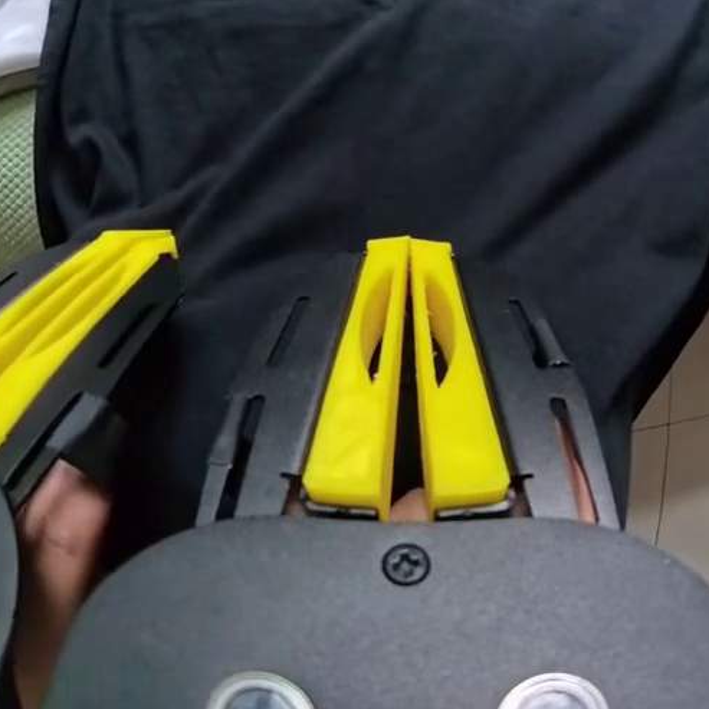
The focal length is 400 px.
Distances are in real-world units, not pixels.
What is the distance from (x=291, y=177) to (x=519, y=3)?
190mm

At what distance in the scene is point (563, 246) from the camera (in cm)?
18.8

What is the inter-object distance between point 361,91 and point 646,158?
0.583ft

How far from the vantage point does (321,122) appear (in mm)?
199

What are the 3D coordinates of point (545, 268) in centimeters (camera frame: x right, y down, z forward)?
(9.9, -4.3, 19.0)

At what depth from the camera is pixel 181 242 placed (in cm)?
21.0

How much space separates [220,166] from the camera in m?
0.209

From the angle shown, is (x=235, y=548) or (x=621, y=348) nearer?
(x=235, y=548)

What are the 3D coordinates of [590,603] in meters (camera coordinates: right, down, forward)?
(0.030, 0.036, 0.045)

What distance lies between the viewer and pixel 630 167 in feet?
0.587

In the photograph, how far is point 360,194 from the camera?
20.1 centimetres

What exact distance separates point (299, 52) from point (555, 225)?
18.3 centimetres

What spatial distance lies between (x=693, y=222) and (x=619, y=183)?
0.057 metres

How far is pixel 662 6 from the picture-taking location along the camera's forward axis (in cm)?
16.0

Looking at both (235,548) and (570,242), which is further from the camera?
(570,242)

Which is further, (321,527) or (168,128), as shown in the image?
(168,128)

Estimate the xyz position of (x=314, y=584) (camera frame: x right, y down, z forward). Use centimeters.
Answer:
(-0.6, 3.2, 5.3)

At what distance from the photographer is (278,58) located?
19.7 centimetres

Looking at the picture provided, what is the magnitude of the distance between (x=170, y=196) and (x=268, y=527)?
214 millimetres

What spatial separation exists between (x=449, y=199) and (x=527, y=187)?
0.044 meters

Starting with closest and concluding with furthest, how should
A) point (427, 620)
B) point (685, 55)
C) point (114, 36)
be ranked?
point (427, 620) < point (685, 55) < point (114, 36)

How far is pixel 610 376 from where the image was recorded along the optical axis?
0.183m

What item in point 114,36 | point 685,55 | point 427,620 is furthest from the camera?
point 114,36
